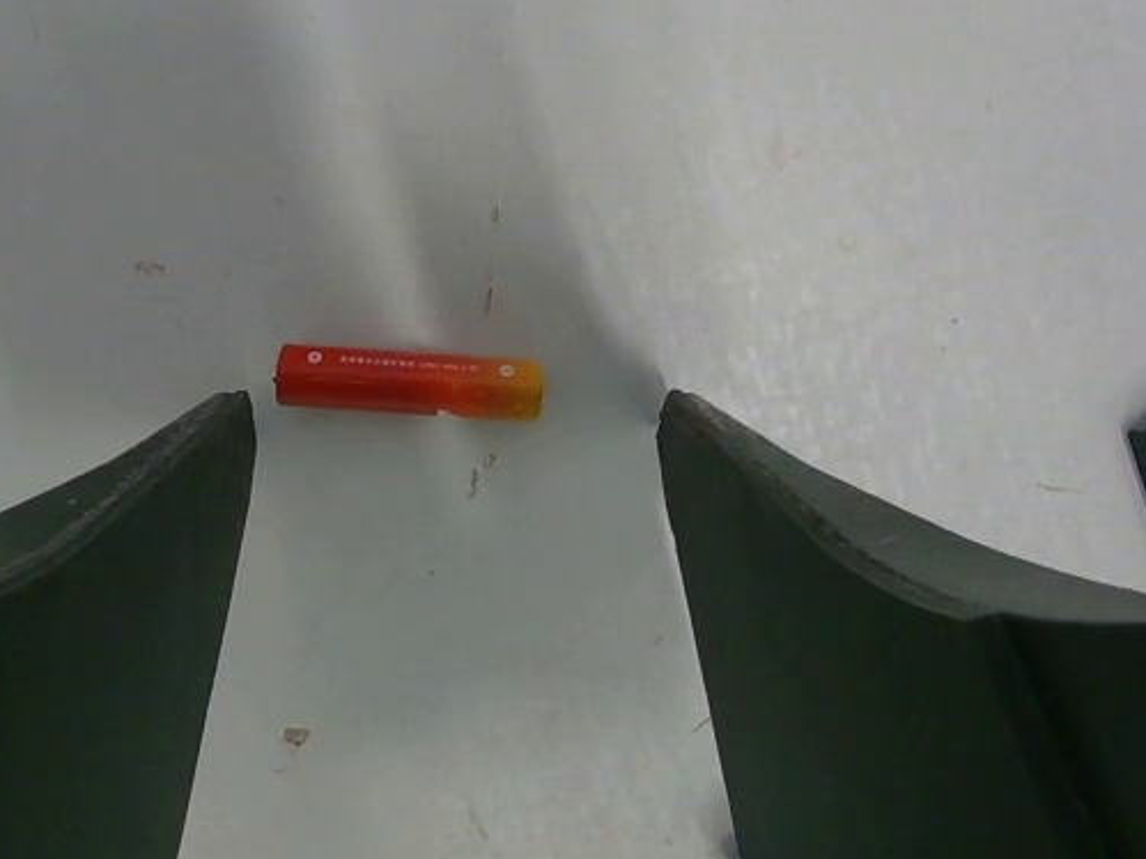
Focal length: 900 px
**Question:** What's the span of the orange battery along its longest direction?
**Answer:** Taking its longest dimension, the orange battery measures about 4.4 cm.

